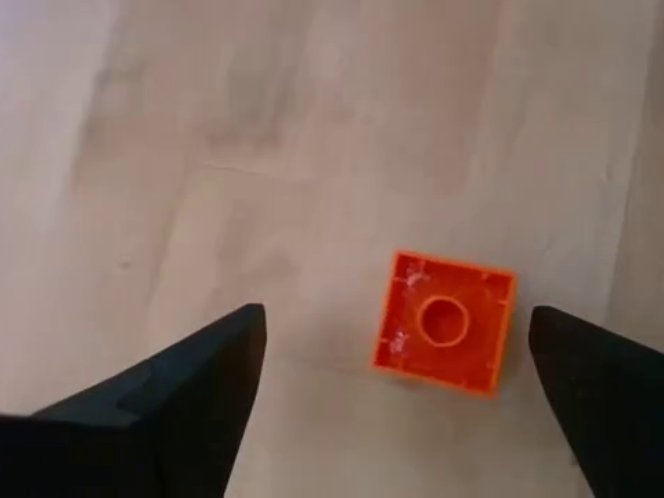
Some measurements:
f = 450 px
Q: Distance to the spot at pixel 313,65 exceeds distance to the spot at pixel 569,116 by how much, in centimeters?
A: 2.3 centimetres
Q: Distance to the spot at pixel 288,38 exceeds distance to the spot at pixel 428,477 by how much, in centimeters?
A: 3.1 centimetres
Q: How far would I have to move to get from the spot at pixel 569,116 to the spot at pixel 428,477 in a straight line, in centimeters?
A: 11.6 centimetres
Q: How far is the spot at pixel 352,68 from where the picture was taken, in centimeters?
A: 15.1 centimetres
